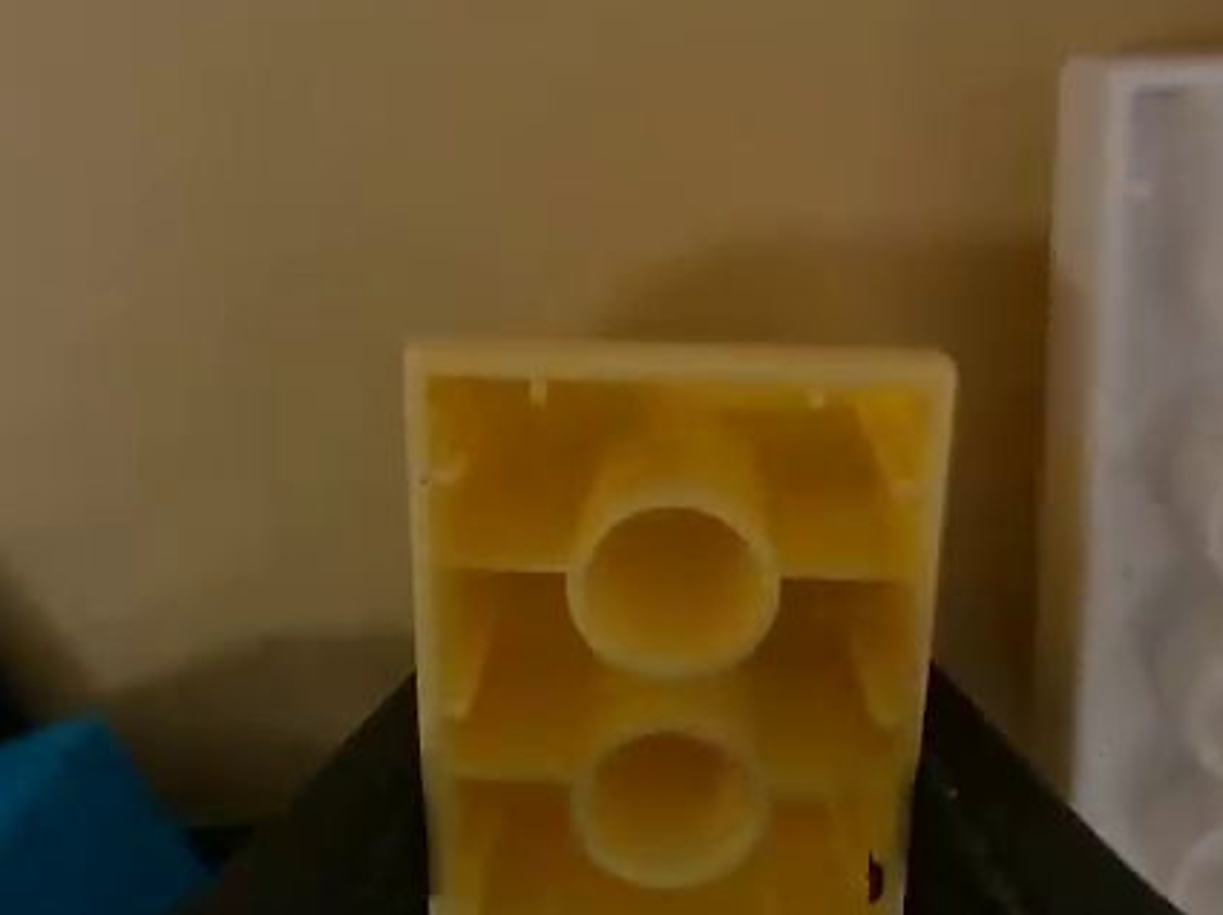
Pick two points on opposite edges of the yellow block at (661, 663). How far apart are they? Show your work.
Real size: about 3.3 cm
Opposite edges: (418, 663), (928, 663)
Size in pixels = 928 - 418 = 510 px
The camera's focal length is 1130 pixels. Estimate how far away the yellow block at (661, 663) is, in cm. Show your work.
Distance from the camera = focal length * real size / size in pixels = 1130 * 3.3 / 510 = 7.3 cm
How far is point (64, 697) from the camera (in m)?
0.103
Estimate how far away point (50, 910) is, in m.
0.083
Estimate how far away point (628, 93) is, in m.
0.087
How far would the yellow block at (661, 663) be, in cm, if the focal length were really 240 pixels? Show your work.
Distance from the camera = focal length * real size / size in pixels = 240 * 3.3 / 510 = 1.6 cm
